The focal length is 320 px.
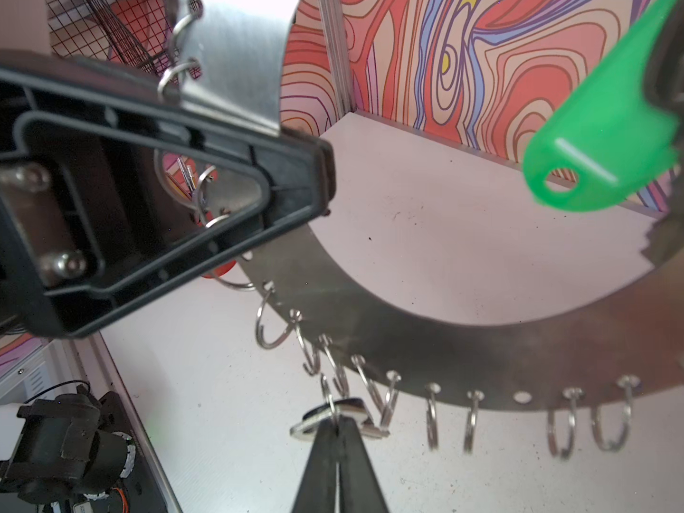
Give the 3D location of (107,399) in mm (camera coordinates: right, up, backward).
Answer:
(-351, -199, -467)

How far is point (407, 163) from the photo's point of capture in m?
0.666

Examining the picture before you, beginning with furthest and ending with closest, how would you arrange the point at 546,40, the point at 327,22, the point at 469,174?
1. the point at 327,22
2. the point at 469,174
3. the point at 546,40

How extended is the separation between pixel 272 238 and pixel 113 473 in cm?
47.3

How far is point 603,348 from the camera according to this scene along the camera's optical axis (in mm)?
76

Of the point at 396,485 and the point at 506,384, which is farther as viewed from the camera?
the point at 396,485

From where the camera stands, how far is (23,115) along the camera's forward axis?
0.064m

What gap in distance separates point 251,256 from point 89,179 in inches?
1.75

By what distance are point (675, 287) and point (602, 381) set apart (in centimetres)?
2.6

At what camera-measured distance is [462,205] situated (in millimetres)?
572

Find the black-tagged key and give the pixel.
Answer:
(354, 405)

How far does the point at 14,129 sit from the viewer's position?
0.212 ft

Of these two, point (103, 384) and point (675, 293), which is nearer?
point (675, 293)

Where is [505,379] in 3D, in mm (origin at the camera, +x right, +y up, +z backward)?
(43, -30, -86)

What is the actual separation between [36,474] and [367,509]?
1.325ft

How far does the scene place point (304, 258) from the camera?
0.088 m

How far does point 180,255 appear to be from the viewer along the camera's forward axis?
82 millimetres

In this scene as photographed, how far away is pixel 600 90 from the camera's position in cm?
6.1
